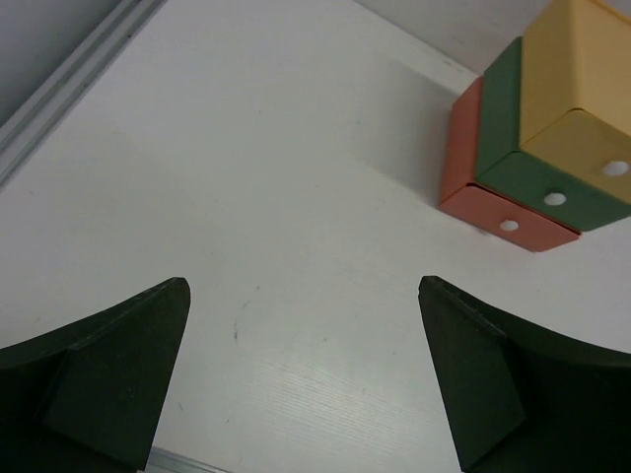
Only counting the approach direction, the yellow drawer at pixel [575, 120] is forward of the fingertip plane by 9 inches.
The horizontal offset in the image from the tool tip to the small pale knob at pixel [509, 226] is 10 inches to the right.
The side offset from the fingertips to the yellow drawer at pixel [575, 120] works out to 10 inches to the right.
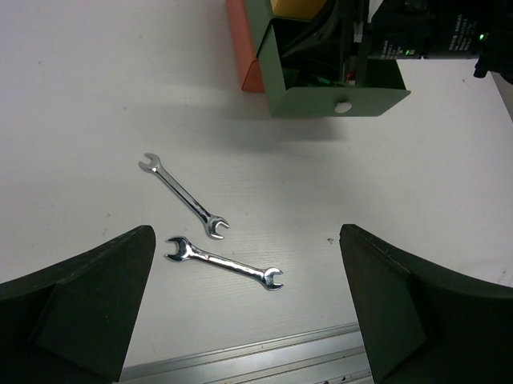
Only counting the approach direction, the wrench at pixel [212, 222] is forward of the fingertip plane by 6 inches.
The horizontal offset in the image from the tool tip to the wrench at pixel [212, 222] is 2 inches to the left.
